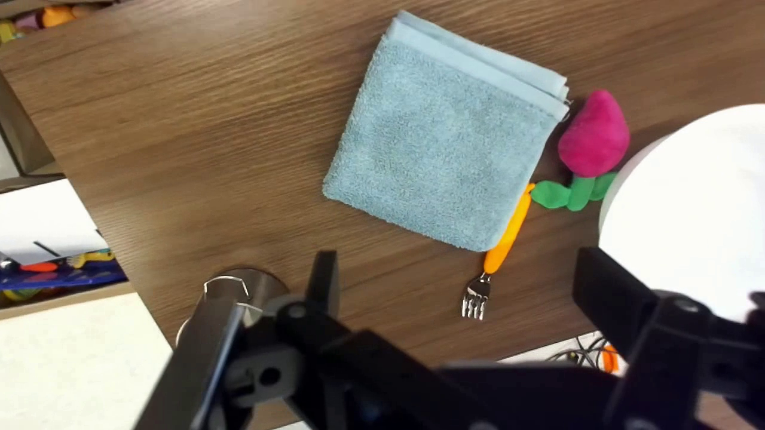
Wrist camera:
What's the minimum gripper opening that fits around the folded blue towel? ~16.8 centimeters
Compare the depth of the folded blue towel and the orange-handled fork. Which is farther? the orange-handled fork
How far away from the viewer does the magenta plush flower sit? ~35.3 centimeters
